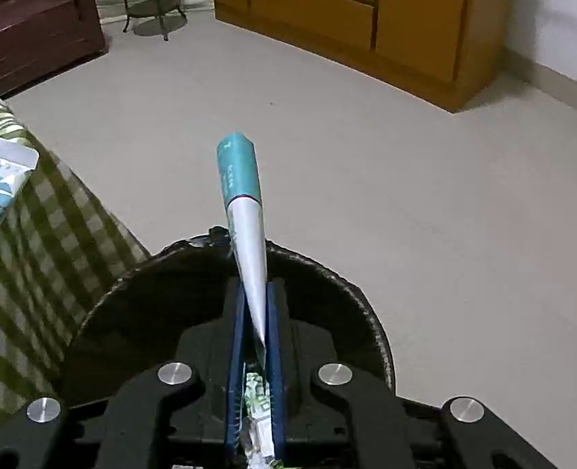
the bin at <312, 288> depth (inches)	11.3
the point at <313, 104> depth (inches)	50.6
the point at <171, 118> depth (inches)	49.4
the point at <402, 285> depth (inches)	32.7
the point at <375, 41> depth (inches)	50.2
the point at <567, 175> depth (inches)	41.1
